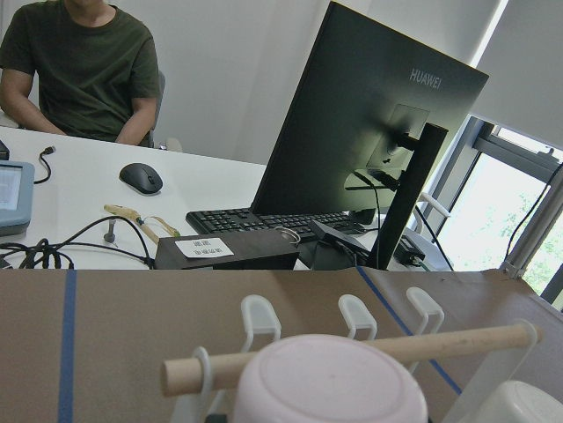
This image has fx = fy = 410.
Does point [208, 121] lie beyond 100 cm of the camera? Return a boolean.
True
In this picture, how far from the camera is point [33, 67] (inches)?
Roughly 49.5 in.
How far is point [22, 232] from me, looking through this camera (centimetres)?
Roughly 63.0 cm.
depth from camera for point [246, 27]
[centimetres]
Roughly 228.1 cm.
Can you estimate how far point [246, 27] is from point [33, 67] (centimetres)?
Roughly 130.8 cm.
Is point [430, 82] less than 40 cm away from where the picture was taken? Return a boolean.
False
